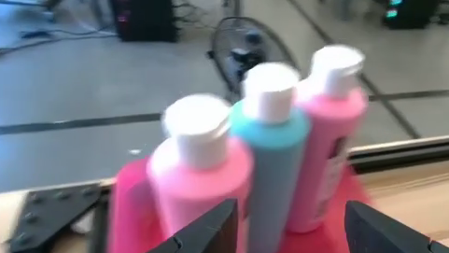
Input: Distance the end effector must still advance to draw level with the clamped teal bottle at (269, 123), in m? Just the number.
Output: 0.067
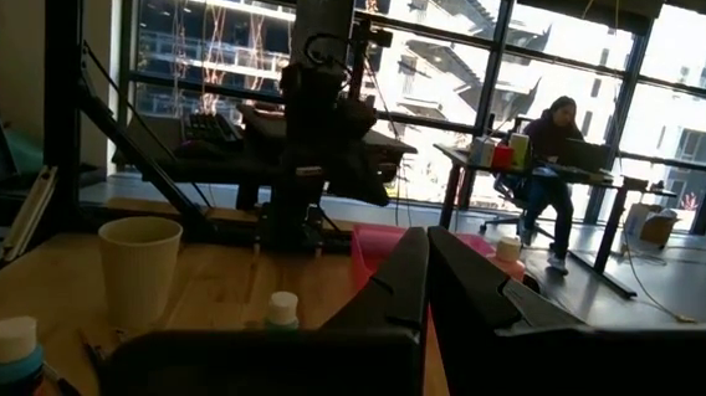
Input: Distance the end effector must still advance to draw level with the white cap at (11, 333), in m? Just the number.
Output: 0.132
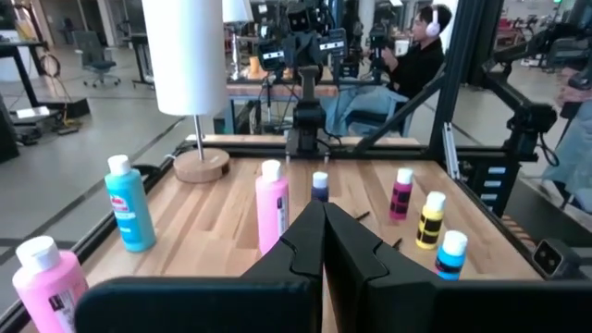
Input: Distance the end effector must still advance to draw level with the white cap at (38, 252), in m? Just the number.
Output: 0.133
